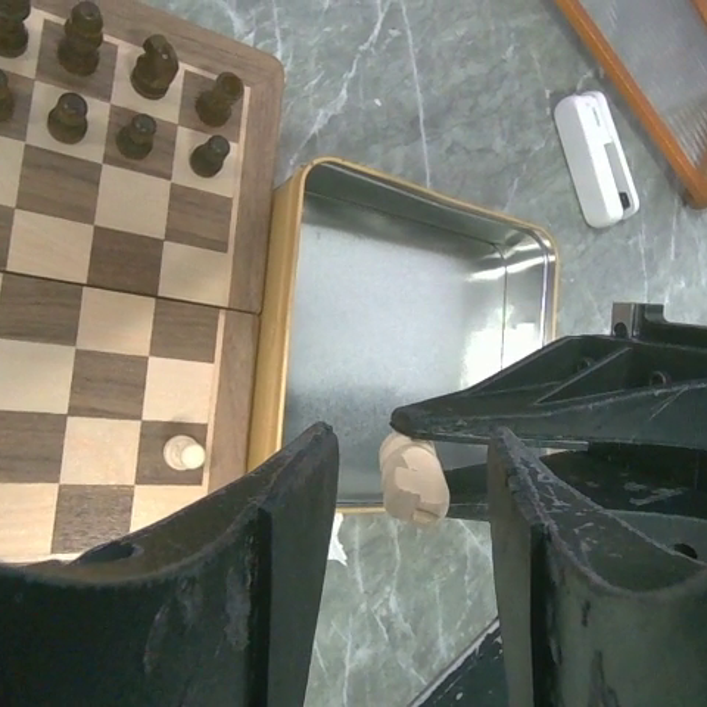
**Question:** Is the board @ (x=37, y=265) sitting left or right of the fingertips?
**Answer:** Left

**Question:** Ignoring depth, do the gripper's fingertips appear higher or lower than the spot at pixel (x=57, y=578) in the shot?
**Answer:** Higher

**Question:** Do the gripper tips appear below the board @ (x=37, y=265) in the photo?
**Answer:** Yes

